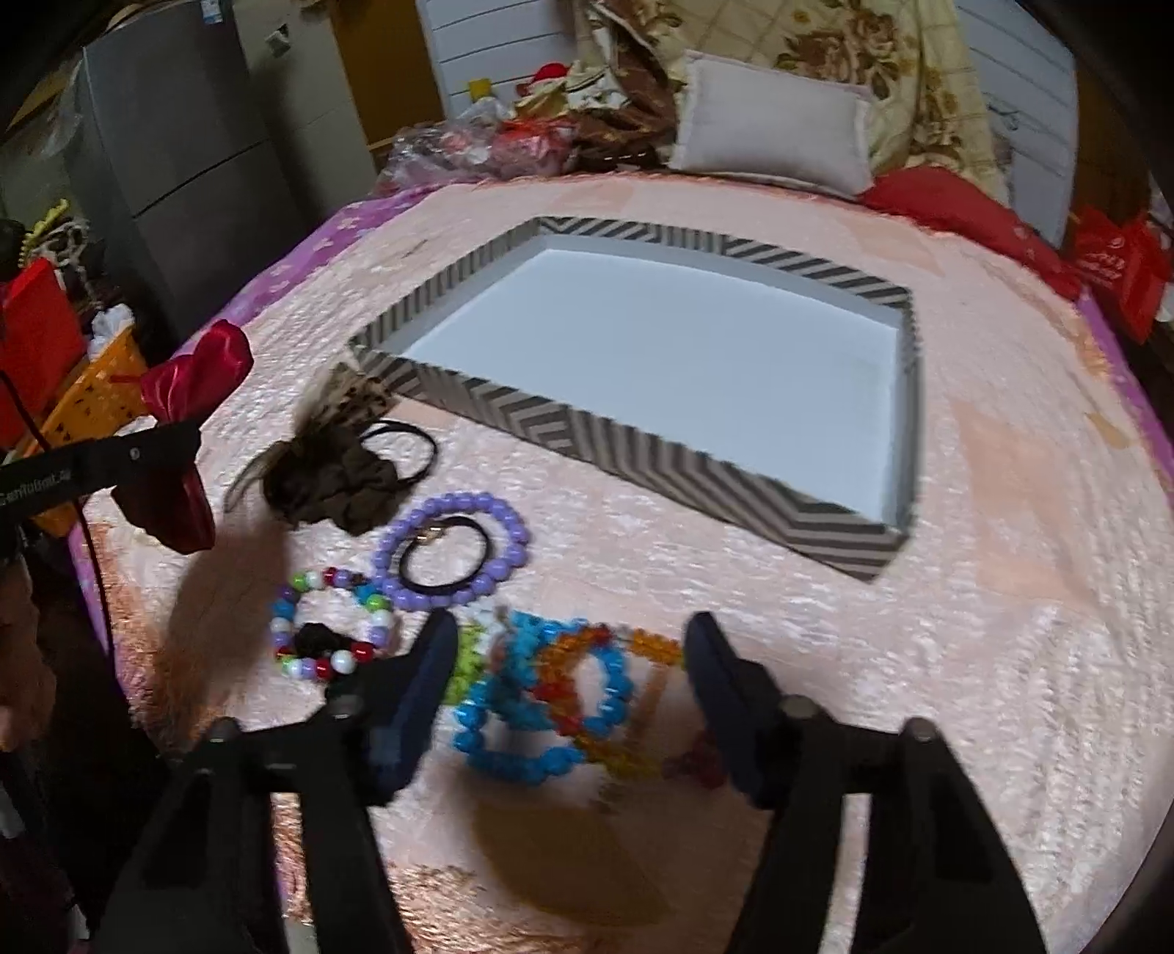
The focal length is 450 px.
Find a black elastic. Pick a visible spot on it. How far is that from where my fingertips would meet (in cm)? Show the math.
Where the fingertips would meet: pixel (570, 625), depth ~ 12.9 cm
Black elastic: pixel (458, 518), depth ~ 20.4 cm
Forward = object depth - fingertip depth = 20.4 - 12.9 = 7.5 cm
Right of the fingertips ~ -5.1 cm
Down from the fingertips ~ -2.9 cm
Distance = sqrt(forward**2 + right**2 + down**2) = sqrt(7.5**2 + (-5.1)**2 + (-2.9)**2) = 9.5 cm
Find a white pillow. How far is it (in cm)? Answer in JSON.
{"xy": [743, 133], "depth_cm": 59.8}
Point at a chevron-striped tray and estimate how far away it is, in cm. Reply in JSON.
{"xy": [833, 425], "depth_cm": 20.3}
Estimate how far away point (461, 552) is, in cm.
19.5
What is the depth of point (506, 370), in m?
0.27
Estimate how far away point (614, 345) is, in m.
0.27
